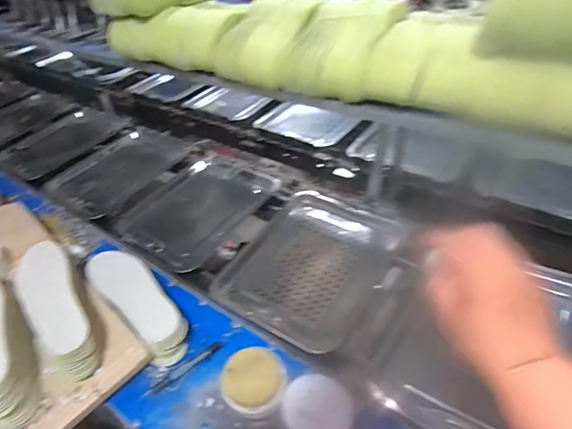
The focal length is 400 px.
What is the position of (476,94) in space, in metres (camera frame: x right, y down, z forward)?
(0.214, -0.136, 0.470)

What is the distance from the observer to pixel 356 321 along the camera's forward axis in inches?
26.97

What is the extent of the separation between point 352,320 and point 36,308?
57.8 centimetres

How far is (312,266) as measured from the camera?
78.9cm

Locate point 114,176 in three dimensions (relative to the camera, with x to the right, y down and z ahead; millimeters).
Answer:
(-508, -111, 1121)

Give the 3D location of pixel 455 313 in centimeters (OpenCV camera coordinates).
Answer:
(14.1, 8.4, 35.0)

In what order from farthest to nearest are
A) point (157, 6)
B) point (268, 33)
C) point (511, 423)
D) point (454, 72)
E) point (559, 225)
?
point (559, 225) > point (157, 6) > point (268, 33) > point (454, 72) > point (511, 423)

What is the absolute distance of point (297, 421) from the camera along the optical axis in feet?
1.989

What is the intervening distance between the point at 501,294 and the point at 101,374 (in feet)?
1.978

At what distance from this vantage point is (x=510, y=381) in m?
0.314

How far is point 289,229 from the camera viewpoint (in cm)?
86.0

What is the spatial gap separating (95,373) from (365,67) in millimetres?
624

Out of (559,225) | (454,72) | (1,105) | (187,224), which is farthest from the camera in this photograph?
(1,105)

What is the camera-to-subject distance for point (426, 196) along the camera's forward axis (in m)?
0.947

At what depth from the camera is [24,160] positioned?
1212 mm

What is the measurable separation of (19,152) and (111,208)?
58.0 cm

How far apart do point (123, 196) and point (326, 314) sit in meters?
0.603

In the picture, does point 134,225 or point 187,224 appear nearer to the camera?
point 134,225

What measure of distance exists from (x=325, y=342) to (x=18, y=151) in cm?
120.6

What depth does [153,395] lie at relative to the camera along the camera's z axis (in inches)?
25.55

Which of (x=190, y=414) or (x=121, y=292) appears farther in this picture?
(x=121, y=292)

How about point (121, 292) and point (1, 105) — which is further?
point (1, 105)

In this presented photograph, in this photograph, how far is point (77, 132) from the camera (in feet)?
4.372
